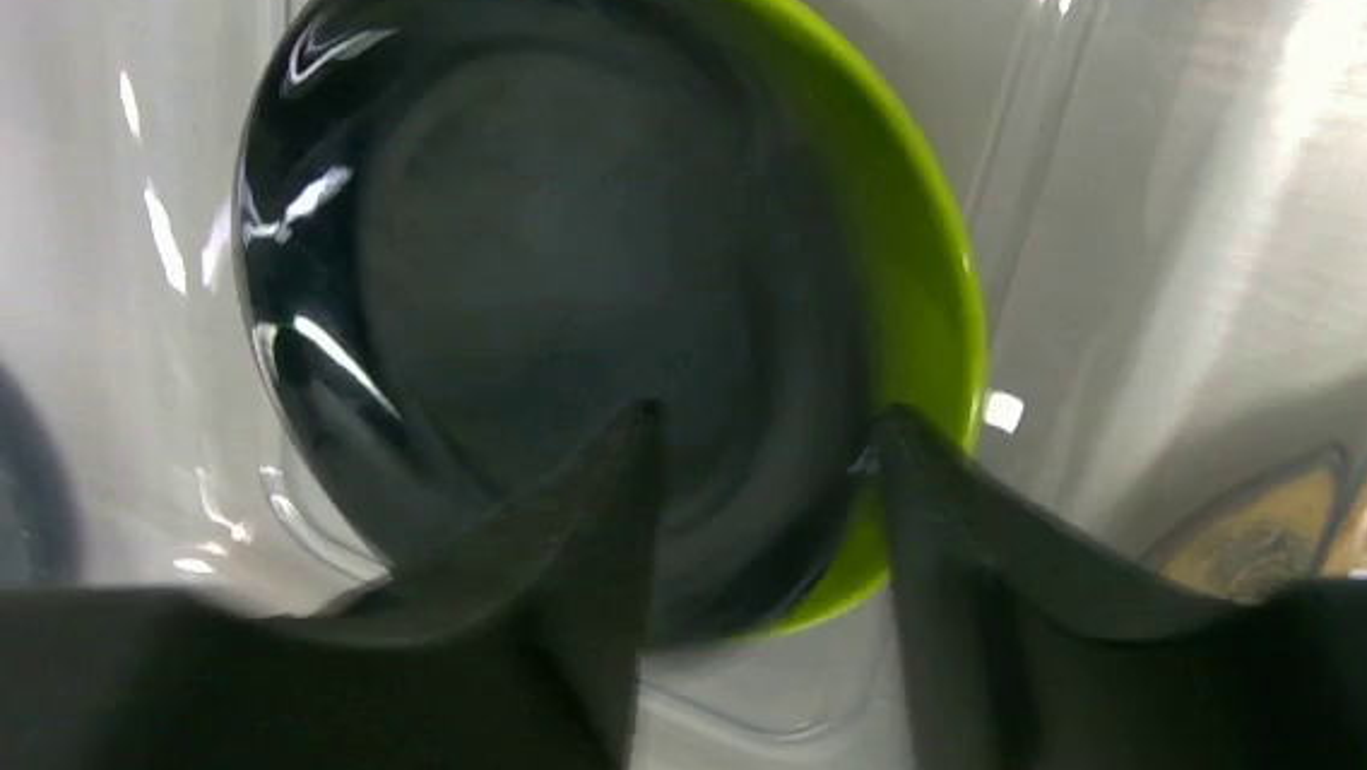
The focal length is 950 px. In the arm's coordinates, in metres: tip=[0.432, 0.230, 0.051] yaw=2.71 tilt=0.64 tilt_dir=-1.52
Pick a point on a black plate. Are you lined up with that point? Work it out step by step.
Black plate: pixel (533, 198)
Spot straight below the gripper: (827, 352)
Offset right in the picture: about -0.060 m
Offset up in the picture: about 0.025 m
Picture right, in the arm's axes = (cos(yaw), sin(yaw)) = (cos(2.71), sin(2.71)) = (-0.908, 0.418)
Picture up, in the arm's axes = (-sin(yaw), cos(yaw)) = (-0.418, -0.908)
Move = offset right * picture right + offset up * picture up = -0.060 * (-0.908, 0.418) + 0.025 * (-0.418, -0.908) = (0.044, -0.048) m
Target = tip + move = (0.432, 0.230) + (0.044, -0.048) = (0.476, 0.182) m
Distance to move = sqrt(0.044^2 + (-0.048)^2) = 0.065 m
Lined up (within 0.02 m)? 0.065 >= 0.02, so no
